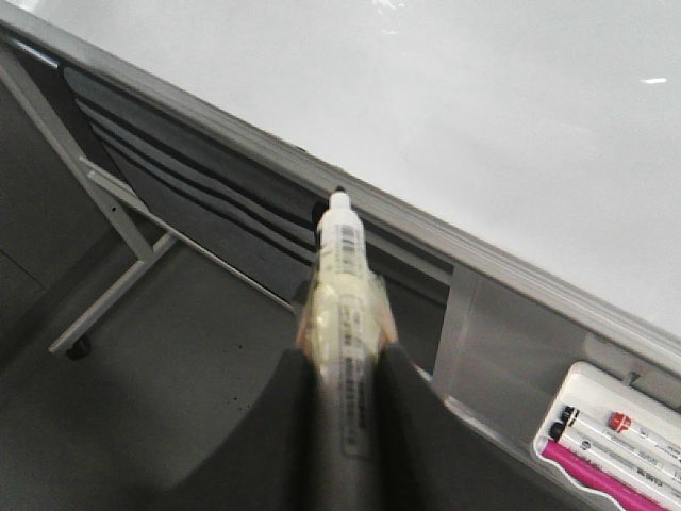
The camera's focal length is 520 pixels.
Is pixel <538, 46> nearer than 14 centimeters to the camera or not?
No
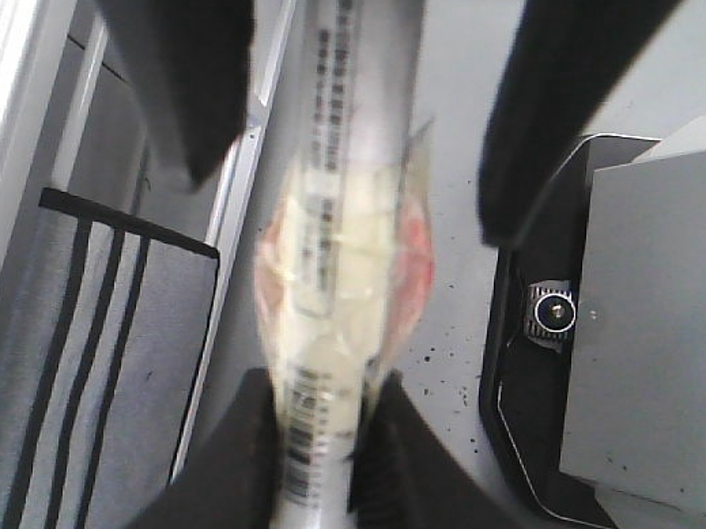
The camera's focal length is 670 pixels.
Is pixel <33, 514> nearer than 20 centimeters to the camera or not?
No
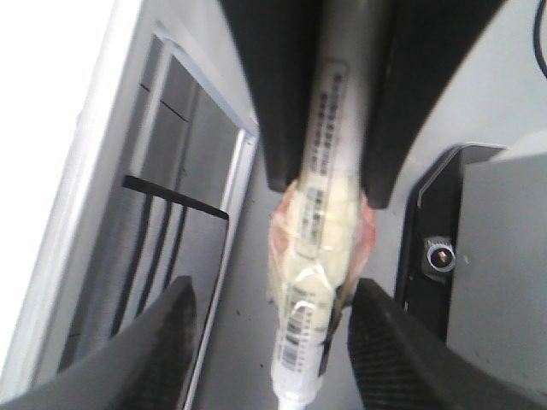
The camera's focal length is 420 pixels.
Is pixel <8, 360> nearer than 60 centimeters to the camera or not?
Yes
